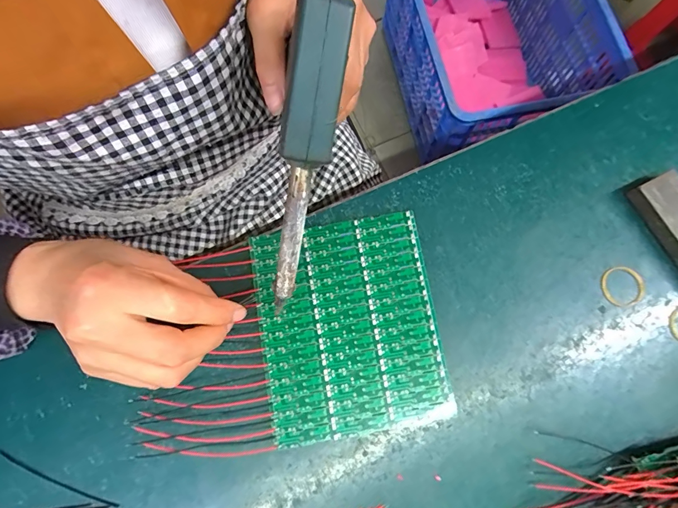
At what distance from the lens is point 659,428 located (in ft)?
0.86

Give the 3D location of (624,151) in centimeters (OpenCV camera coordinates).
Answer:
(23.8, -8.6, 31.3)

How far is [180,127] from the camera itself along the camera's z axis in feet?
0.79

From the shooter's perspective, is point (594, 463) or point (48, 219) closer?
point (594, 463)

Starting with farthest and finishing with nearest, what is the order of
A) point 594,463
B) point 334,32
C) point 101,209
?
point 101,209
point 594,463
point 334,32

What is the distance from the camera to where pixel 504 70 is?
105.3 centimetres

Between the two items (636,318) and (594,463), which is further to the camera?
(636,318)

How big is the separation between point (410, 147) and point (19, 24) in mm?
967

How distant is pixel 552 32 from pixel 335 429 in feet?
3.65

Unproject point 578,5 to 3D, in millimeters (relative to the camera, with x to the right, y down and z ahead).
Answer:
(546, -567, 856)

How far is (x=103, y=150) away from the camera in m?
0.22

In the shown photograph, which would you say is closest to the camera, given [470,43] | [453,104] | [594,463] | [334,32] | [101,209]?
[334,32]

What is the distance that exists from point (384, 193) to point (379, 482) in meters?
0.21

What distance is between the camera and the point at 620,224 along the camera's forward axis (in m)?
0.30

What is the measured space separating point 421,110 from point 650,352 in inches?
31.81

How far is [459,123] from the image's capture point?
2.582 feet

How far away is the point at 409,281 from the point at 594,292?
145 mm

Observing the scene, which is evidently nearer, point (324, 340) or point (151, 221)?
point (324, 340)

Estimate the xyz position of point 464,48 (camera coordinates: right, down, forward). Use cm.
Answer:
(33.1, -54.2, 98.8)

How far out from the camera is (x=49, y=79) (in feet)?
0.66

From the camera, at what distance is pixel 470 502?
0.846 ft

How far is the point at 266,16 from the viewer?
0.23m
